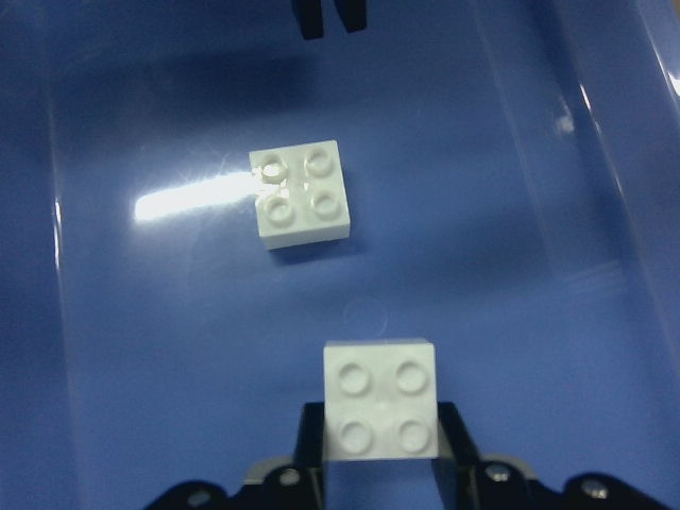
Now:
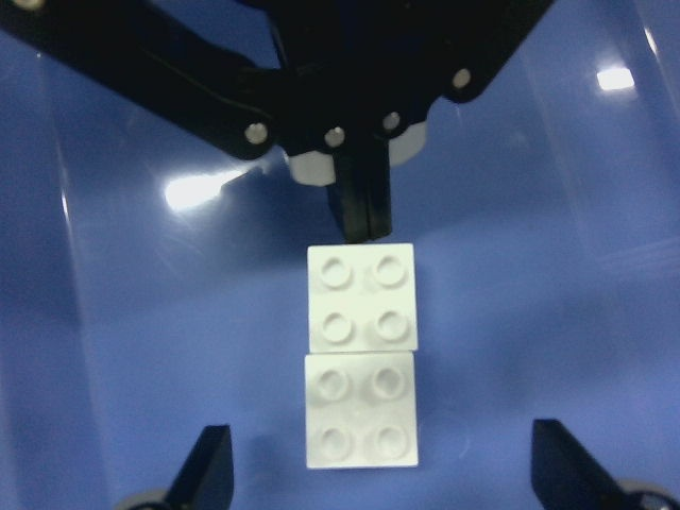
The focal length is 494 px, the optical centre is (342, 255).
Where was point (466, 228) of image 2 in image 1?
[394, 147]
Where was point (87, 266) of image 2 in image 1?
[65, 164]
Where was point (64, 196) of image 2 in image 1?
[50, 105]
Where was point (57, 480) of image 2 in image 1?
[22, 331]
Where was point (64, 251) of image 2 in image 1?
[46, 150]
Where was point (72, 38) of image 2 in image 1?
moved
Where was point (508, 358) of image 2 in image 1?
[424, 254]
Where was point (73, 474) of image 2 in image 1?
[37, 331]
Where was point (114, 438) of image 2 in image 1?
[76, 309]
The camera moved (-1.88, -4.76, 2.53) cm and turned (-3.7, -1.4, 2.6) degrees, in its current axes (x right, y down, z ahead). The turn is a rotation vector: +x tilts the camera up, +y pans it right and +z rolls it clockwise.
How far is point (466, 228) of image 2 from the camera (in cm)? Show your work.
Match in image 1: (394, 147)
Lens distortion: small
With the camera's turn undone = (394, 147) rotated by (3.7, 1.4, -2.6) degrees = (401, 110)
Disparity in y = 110 − 228 = -118 px
Pixels from centre = 110 − 255 = -145 px
Depth = (focal length × move down − pixels from centre × move ahead) ÷ disparity = (494 × (-4.76) − (-145) × 2.53) ÷ (-118) = (-2351.44 − (-366.85)) ÷ (-118) = -1984.59 ÷ (-118) = 16.8 cm
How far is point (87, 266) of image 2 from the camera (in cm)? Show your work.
Match in image 1: (65, 164)
Lens distortion: small
With the camera's turn undone = (65, 164) rotated by (3.7, 1.4, -2.6) degrees = (73, 145)
Disparity in y = 145 − 266 = -121 px
Pixels from centre = 145 − 255 = -110 px
Depth = (focal length × move down − pixels from centre × move ahead) ÷ disparity = (494 × (-4.76) − (-110) × 2.53) ÷ (-121) = (-2351.44 − (-278.3)) ÷ (-121) = -2073.14 ÷ (-121) = 17.1 cm
